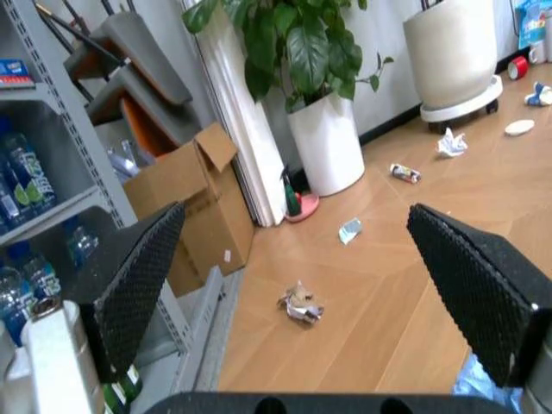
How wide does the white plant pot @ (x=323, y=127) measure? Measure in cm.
32.6 cm

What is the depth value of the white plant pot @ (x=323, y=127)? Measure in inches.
57.3 in

